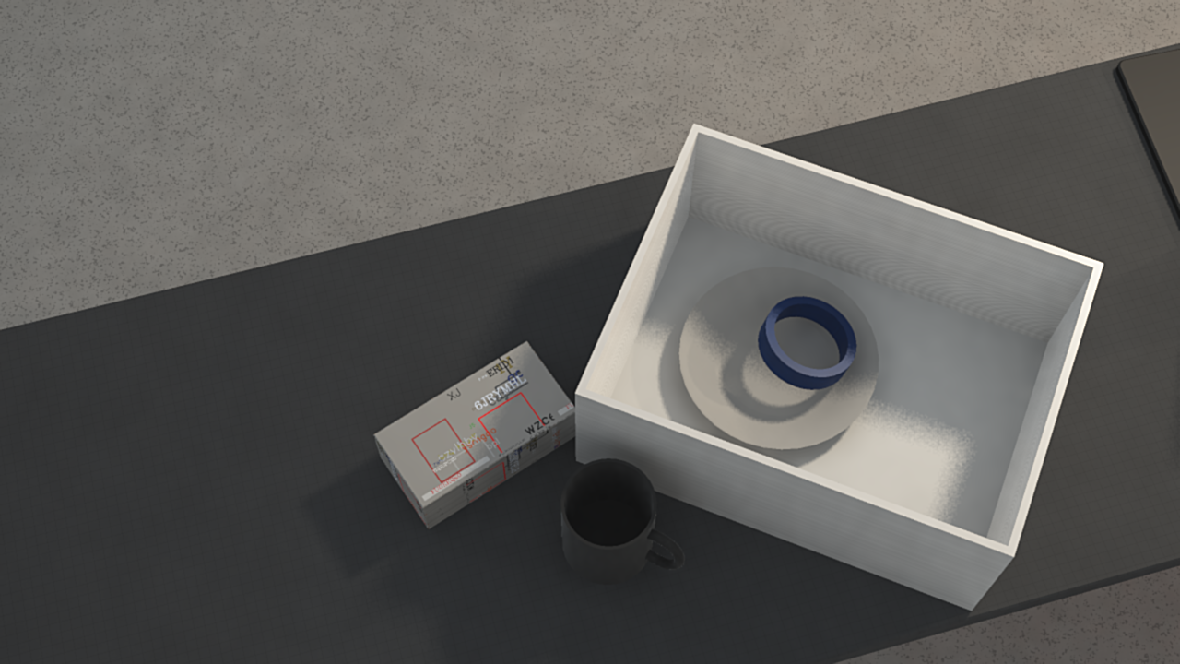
(1) From this vantage point, how far off is point (865, 564)? Tell me briefly.
Solution: Roughly 156 cm from the viewpoint.
(2) Which one's nearer, the box seen at (477, 434) or point (1174, 39)? Answer in a sentence.
Solution: That would be the box seen at (477, 434).
(3) I need to know which is nearer the camera, point (627, 115) or the plate seen at (746, 380). Answer in a sentence.
Solution: That's the plate seen at (746, 380).
(4) Looking at this photo, is point (912, 648) farther from the camera than point (988, 19)?
Solution: no
